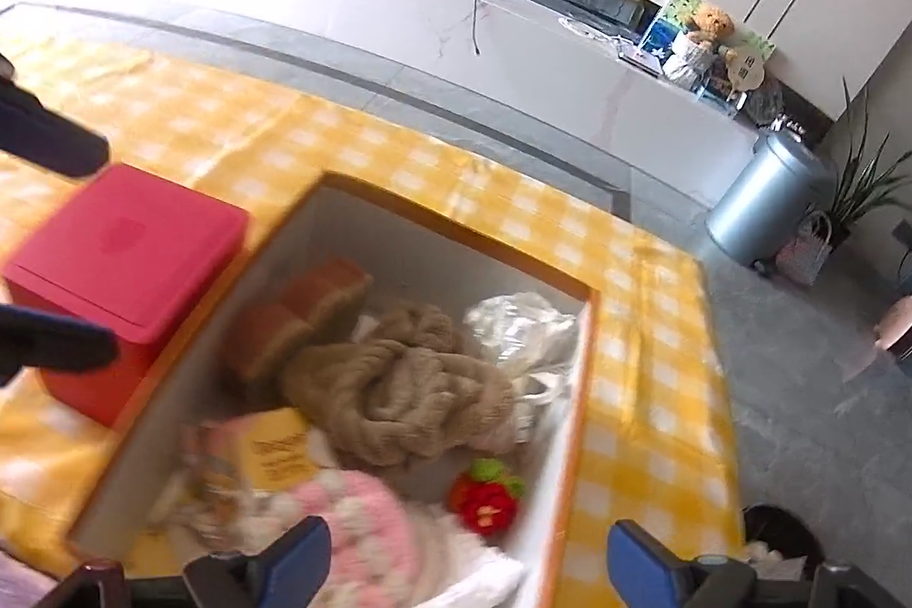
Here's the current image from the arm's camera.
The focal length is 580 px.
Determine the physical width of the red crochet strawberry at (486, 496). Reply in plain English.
Side to side, the width of the red crochet strawberry at (486, 496) is about 4 centimetres.
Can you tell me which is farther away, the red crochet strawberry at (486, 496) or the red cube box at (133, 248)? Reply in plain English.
Looking at the red crochet strawberry at (486, 496) and the red cube box at (133, 248), the one further back is the red crochet strawberry.
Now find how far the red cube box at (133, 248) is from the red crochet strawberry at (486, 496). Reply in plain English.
The straight-line distance between the red crochet strawberry at (486, 496) and the red cube box at (133, 248) is 26 centimetres.
